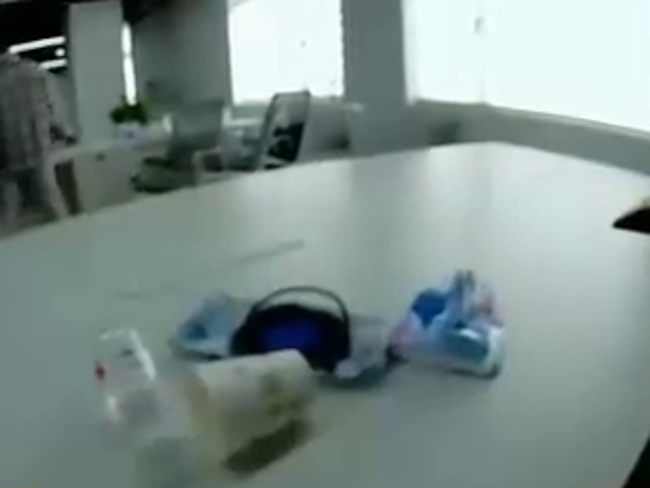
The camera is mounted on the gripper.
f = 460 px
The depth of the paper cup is 30.1 centimetres.
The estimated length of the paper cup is 8.8 centimetres.
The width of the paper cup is 5.8 centimetres.
